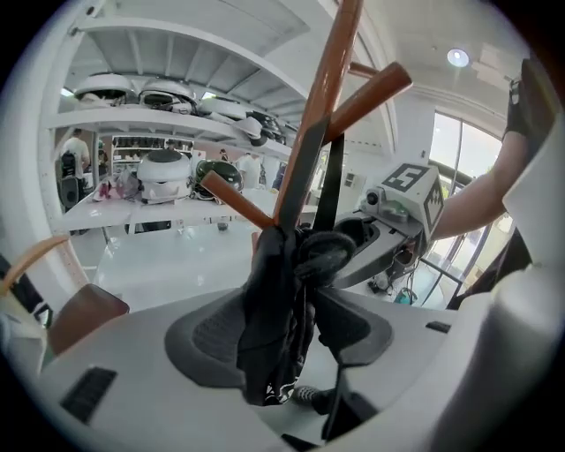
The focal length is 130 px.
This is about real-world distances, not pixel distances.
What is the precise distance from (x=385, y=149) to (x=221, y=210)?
498.0 cm

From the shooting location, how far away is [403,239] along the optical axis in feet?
0.414

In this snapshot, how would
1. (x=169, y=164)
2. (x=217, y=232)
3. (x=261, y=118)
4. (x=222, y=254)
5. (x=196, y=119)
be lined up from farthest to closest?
(x=217, y=232)
(x=222, y=254)
(x=261, y=118)
(x=169, y=164)
(x=196, y=119)

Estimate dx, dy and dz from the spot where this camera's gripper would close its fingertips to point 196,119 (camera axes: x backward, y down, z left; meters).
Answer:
(-0.325, -0.527, 0.397)

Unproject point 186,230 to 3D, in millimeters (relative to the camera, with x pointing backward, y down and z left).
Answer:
(-1169, 51, 979)

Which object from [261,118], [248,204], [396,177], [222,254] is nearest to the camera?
[248,204]

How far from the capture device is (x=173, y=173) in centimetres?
54.7

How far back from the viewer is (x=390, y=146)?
301.2 cm

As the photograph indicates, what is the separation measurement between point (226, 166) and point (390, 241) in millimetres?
1069

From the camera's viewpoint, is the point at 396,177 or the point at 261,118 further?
the point at 261,118

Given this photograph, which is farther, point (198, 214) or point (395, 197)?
point (198, 214)

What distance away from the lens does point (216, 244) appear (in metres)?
1.129

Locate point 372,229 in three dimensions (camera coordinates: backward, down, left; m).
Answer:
(-0.155, 0.004, -0.116)

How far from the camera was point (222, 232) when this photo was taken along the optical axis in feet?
4.299

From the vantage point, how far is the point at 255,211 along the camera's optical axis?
0.135 meters

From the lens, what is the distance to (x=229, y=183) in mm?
851

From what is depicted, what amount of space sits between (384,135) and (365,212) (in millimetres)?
3919

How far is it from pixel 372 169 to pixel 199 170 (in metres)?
5.347

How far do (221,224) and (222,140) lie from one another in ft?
2.743

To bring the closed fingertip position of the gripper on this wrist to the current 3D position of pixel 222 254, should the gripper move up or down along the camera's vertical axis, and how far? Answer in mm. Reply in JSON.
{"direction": "down", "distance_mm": 186}

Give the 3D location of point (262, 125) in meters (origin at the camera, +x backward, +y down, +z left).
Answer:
(-0.781, -0.687, 0.146)

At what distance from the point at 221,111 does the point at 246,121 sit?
195 millimetres

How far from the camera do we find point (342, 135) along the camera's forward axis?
117mm

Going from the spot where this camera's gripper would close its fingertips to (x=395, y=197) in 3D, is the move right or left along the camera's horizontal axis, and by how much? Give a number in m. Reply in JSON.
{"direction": "right", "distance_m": 0.142}

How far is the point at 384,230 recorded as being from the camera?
5.71 inches

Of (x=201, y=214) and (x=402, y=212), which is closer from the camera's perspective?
(x=402, y=212)

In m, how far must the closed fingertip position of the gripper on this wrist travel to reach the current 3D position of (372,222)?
0.140
